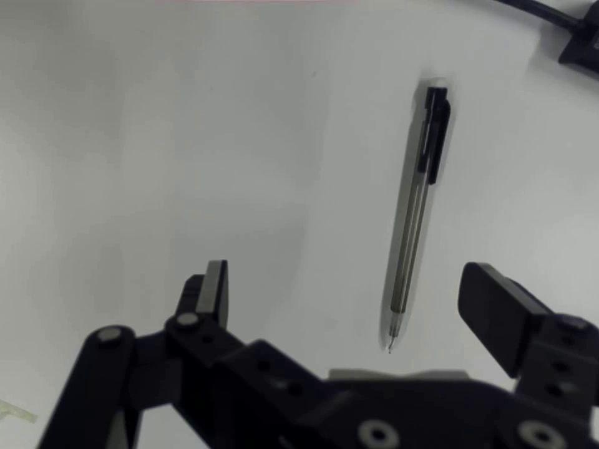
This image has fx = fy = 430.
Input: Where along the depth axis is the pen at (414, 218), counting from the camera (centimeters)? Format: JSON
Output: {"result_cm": 22.4}
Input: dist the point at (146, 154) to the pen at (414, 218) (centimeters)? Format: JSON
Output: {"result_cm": 14.2}
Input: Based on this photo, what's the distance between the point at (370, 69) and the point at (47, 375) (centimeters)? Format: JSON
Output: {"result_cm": 27.3}
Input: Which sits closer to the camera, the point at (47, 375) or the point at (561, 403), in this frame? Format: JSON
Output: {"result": "point at (561, 403)"}
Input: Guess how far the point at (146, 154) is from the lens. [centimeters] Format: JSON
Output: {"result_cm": 21.5}
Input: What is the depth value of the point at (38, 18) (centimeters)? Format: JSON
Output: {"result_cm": 19.1}
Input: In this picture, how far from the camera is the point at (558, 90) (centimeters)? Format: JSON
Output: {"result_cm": 20.5}
